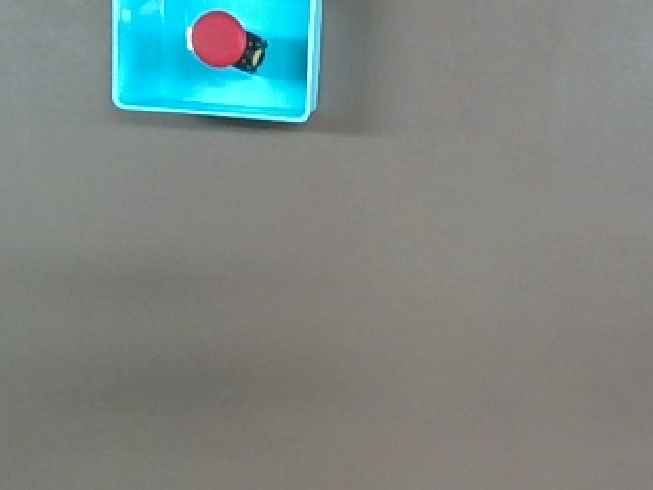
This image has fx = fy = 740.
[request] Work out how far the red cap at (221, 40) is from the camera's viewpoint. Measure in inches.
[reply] approximately 20.5 in
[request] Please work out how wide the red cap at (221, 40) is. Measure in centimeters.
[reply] approximately 3.7 cm
